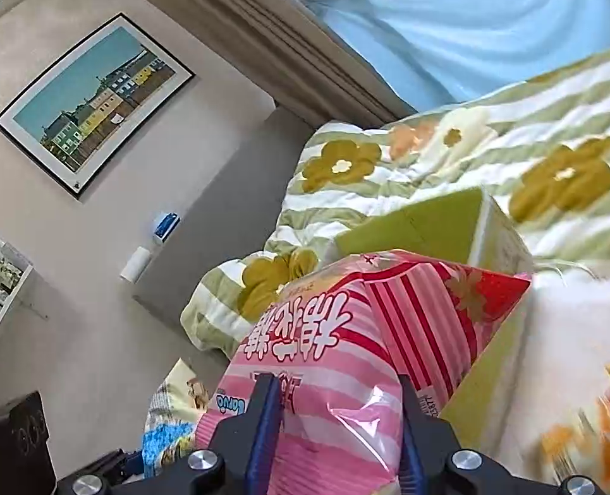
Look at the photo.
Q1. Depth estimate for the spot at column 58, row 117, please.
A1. roughly 121.9 centimetres

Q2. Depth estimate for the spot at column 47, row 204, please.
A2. roughly 119.8 centimetres

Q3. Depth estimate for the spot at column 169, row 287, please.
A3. roughly 131.7 centimetres

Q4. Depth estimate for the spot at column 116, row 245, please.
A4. roughly 133.0 centimetres

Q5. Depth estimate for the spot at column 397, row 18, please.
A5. roughly 134.1 centimetres

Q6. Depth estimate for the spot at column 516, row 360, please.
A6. roughly 32.6 centimetres

